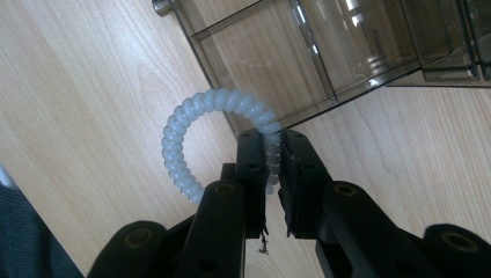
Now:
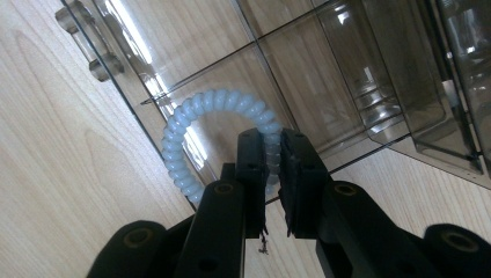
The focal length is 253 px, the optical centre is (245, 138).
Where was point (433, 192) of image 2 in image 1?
[440, 140]
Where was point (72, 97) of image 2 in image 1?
[130, 35]
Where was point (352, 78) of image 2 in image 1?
[371, 28]
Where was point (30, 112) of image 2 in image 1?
[94, 47]
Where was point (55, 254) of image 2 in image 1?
[103, 176]
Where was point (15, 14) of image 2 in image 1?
out of view
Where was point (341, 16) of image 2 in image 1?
out of view
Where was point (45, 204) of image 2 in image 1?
[99, 130]
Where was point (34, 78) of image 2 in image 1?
[100, 16]
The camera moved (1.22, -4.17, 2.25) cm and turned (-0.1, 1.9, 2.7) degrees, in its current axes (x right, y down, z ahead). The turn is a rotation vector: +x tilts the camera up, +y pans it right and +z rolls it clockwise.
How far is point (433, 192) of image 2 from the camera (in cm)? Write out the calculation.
In image 1: (440, 140)
Lens distortion: small
With the camera's turn undone = (440, 140) rotated by (0.1, -1.9, -2.7) degrees = (427, 131)
Parallax in y = 131 - 192 = -61 px
Pixels from centre = 131 - 138 = -7 px
Depth = (focal length * move down - pixels from centre * move ahead) / parallax = (253 * (-4.17) - (-7) * 2.25) / (-61) = (-1055.01 - (-15.75)) / (-61) = -1039.26 / (-61) = 17.0 cm
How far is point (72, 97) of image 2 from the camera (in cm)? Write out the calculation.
In image 1: (130, 35)
Lens distortion: small
With the camera's turn undone = (130, 35) rotated by (0.1, -1.9, -2.7) degrees = (115, 39)
Parallax in y = 39 - 97 = -58 px
Pixels from centre = 39 - 138 = -99 px
Depth = (focal length * move down - pixels from centre * move ahead) / parallax = (253 * (-4.17) - (-99) * 2.25) / (-58) = (-1055.01 - (-222.75)) / (-58) = -832.26 / (-58) = 14.3 cm
